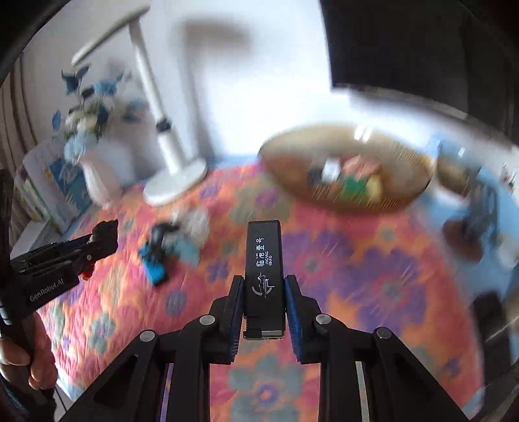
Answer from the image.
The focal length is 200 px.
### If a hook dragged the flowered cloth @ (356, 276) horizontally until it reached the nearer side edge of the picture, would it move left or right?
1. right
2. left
1.

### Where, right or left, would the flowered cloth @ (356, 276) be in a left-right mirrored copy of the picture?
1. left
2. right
1.

